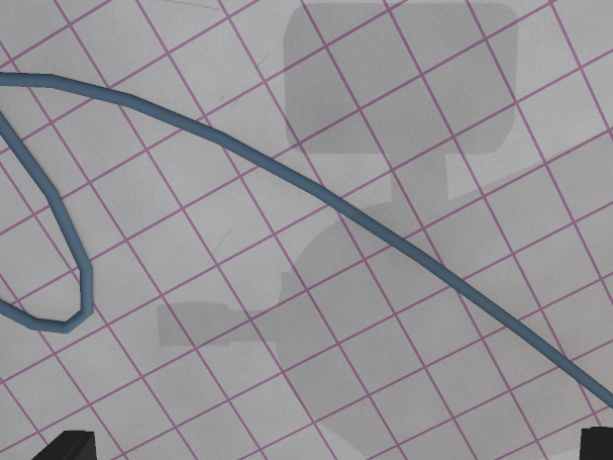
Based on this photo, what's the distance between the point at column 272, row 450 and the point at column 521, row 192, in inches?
About 4.3 inches apart.
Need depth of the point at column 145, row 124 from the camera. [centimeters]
The point at column 145, row 124 sits about 18.5 centimeters away.
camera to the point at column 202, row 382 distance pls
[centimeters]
The depth is 20.2 centimeters.
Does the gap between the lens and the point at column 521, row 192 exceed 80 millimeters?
Yes
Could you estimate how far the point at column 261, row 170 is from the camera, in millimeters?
Maybe 186 millimeters.
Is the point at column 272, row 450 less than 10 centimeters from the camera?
No
